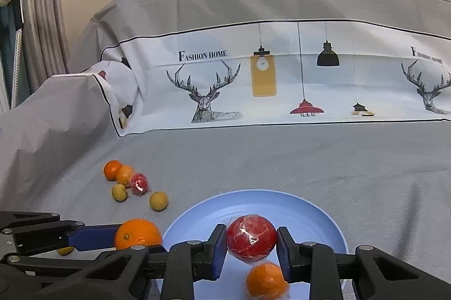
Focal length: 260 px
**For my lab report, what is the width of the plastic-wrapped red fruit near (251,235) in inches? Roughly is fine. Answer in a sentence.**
I'd say 1 inch.

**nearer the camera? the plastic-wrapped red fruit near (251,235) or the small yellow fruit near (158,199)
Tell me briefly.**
The plastic-wrapped red fruit, it seems.

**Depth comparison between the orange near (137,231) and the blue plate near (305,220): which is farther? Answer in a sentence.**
That's the blue plate.

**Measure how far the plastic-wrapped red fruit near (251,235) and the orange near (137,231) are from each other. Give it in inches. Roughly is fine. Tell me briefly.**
Approximately 4 inches.

